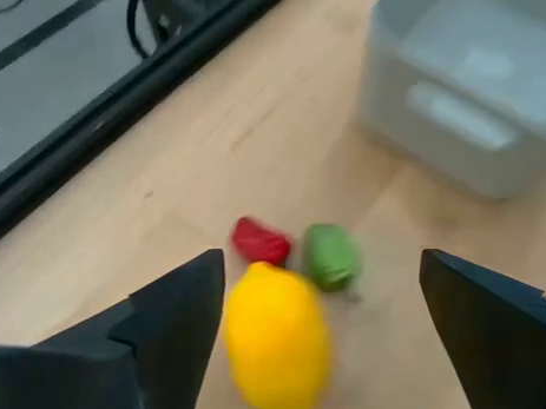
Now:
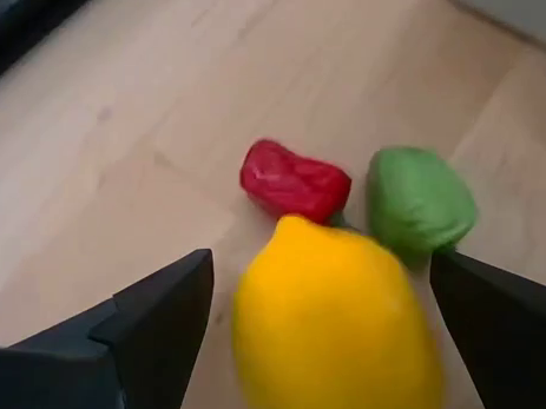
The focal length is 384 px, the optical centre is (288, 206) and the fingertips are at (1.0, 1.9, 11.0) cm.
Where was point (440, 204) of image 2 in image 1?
[339, 259]
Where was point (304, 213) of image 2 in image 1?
[265, 260]
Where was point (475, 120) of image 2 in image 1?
[371, 207]
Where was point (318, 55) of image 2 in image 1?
[280, 162]
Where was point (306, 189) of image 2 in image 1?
[266, 247]
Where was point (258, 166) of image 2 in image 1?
[241, 233]
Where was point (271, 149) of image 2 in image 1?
[249, 223]
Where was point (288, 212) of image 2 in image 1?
[255, 260]
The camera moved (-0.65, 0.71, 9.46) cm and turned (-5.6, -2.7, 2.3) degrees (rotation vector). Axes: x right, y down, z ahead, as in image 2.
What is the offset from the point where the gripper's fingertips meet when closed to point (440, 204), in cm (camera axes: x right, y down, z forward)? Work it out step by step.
Match in image 1: (339, 259)
Lens distortion: small
Without the rotation = (339, 259) rotated by (5.6, 2.7, -2.3) degrees = (358, 219)
Shift in x = 358 - 440 = -82 px
Pixels from centre = 358 - 288 = 70 px
Depth = (focal length · move right - pixels from centre · move ahead) / shift = (384 · (-0.65) - 70 · 9.46) / (-82) = (-249.6 - 662.2) / (-82) = -911.8 / (-82) = 11.1 cm
Right of the camera = (x - centre x) · depth / focal length = (440 - 288) · 11.1 / 384 = 4.4 cm
Down from the camera = (y - centre y) · depth / focal length = (204 - 206) · 11.1 / 384 = -0.1 cm
From the fingertips = (right, down, depth) - fingertips = (4.4, -0.1, 11.1) - (1.0, 1.9, 11.0) = (3.4, -2.0, 0.1) cm
Between the fingers? maybe
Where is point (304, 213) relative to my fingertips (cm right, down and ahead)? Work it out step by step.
Match in image 1: (265, 260)
Lens distortion: small
Without the rotation = (265, 260) rotated by (5.6, 2.7, -2.3) degrees = (285, 223)
Shift in x = 285 - 304 = -19 px
Pixels from centre = 285 - 288 = -3 px
Depth = (focal length · move right - pixels from centre · move ahead) / shift = (384 · (-0.65) - (-3) · 9.46) / (-19) = (-249.6 - (-28.38)) / (-19) = -221.22 / (-19) = 11.6 cm
Right of the camera = (x - centre x) · depth / focal length = (304 - 288) · 11.6 / 384 = 0.5 cm
Down from the camera = (y - centre y) · depth / focal length = (213 - 206) · 11.6 / 384 = 0.2 cm
From the fingertips = (right, down, depth) - fingertips = (0.5, 0.2, 11.6) - (1.0, 1.9, 11.0) = (-0.5, -1.7, 0.6) cm
Between the fingers? maybe
